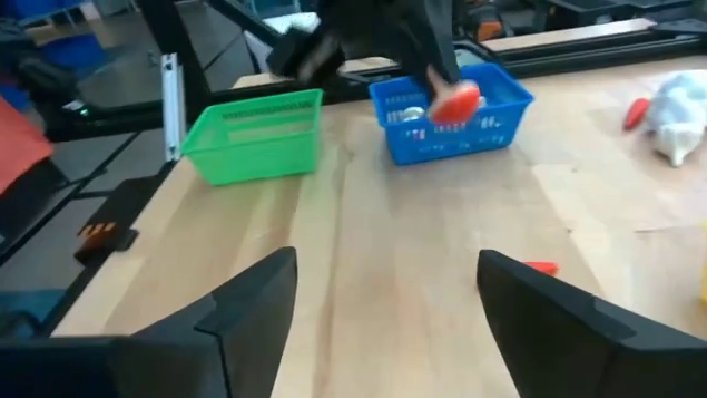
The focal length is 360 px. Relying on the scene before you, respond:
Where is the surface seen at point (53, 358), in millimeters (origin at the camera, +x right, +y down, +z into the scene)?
(-29, 16, 35)

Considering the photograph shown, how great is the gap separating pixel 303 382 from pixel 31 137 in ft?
8.551

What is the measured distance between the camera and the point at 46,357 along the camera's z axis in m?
0.035

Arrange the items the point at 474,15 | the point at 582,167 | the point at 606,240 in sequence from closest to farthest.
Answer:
the point at 606,240, the point at 582,167, the point at 474,15

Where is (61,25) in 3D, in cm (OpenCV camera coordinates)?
(-289.2, -172.1, 357.5)

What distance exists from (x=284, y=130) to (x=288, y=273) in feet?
1.313

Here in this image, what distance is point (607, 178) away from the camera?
326mm

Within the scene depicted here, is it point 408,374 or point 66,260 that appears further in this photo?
point 66,260

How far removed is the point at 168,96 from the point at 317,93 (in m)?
0.216

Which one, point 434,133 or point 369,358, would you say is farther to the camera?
point 434,133

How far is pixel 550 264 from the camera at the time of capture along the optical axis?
0.258 meters

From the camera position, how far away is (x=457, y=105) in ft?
0.680

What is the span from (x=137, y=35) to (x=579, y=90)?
15.404ft

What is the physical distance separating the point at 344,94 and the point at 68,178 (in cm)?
250.0

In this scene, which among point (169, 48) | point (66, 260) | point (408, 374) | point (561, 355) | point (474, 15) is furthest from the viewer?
point (474, 15)

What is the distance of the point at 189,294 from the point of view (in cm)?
29.7

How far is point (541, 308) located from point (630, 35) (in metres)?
0.632

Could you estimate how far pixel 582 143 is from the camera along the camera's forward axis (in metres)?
0.373

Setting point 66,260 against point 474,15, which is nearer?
point 66,260

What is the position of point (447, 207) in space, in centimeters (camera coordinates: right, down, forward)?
(8.5, 0.8, 32.9)

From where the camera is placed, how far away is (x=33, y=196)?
6.608ft

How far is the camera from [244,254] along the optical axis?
1.064 feet

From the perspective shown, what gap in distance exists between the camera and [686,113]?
0.326m
